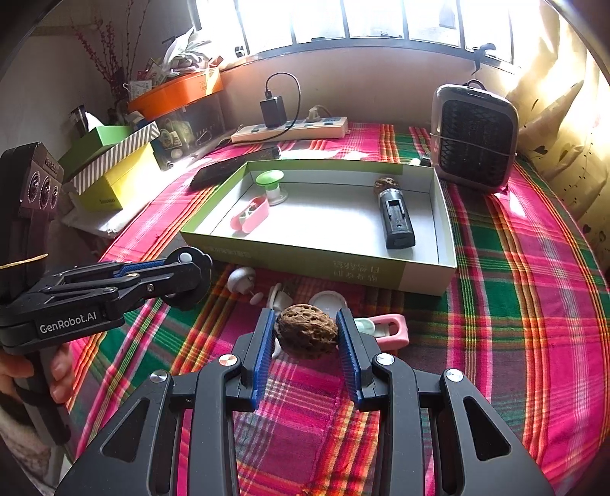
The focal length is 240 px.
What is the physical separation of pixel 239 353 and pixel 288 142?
1.457 ft

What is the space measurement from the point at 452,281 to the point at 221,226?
245mm

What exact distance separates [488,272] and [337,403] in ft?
0.552

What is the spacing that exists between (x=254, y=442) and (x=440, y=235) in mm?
215

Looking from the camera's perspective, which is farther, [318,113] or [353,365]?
[318,113]

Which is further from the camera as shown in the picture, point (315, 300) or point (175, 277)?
point (315, 300)

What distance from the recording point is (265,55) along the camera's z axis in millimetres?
453

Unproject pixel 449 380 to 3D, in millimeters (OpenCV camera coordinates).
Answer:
(51, 43, 61)

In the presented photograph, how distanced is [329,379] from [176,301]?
4.53 inches

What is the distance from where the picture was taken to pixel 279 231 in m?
0.240

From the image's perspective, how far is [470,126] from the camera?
0.625 ft

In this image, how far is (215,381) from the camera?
0.066 meters

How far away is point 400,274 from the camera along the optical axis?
0.514 feet

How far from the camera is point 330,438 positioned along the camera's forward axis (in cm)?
10.8

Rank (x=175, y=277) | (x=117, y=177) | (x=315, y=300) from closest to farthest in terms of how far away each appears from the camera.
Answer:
(x=175, y=277) → (x=315, y=300) → (x=117, y=177)

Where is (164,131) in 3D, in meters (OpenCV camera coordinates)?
(-0.386, -0.347, 0.502)

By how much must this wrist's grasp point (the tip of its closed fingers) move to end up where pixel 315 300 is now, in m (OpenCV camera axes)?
(0.007, -0.006, 0.030)

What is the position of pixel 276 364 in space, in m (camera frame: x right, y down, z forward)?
(-0.018, 0.074, 0.148)

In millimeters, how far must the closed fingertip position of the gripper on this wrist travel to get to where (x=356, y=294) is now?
62

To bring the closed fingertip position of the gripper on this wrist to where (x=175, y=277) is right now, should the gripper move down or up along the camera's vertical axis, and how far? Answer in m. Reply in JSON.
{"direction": "up", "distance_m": 0.023}

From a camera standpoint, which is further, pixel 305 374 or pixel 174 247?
pixel 174 247

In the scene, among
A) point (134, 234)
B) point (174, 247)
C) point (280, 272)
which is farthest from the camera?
point (134, 234)

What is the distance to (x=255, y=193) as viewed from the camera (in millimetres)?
298

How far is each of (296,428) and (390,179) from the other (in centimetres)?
24.1

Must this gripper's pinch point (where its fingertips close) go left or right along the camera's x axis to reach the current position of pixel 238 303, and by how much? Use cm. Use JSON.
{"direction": "left", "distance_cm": 5.5}

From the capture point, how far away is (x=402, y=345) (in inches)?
5.08

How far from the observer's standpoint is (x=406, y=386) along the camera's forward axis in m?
0.062
